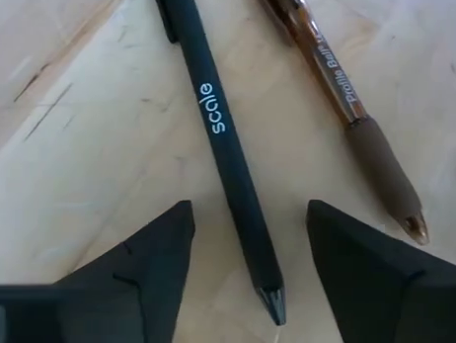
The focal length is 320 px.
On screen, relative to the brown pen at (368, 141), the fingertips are lower.
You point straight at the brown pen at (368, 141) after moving 32mm right and 29mm up.
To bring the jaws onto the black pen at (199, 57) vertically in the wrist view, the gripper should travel 52mm up.
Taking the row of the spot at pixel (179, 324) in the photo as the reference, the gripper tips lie above it.
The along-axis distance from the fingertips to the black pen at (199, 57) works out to 9mm.
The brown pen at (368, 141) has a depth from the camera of 95mm.
